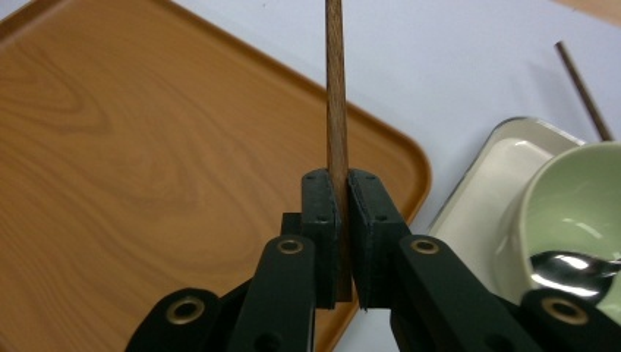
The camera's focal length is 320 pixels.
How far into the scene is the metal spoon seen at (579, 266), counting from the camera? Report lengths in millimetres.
around 176 millimetres
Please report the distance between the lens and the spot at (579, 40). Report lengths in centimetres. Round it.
around 28 centimetres
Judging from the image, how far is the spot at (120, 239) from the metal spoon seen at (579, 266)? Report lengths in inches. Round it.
around 11 inches
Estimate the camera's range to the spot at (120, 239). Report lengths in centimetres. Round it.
around 21 centimetres
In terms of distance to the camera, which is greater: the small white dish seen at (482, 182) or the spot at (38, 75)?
the spot at (38, 75)
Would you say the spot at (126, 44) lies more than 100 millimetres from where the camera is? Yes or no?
yes
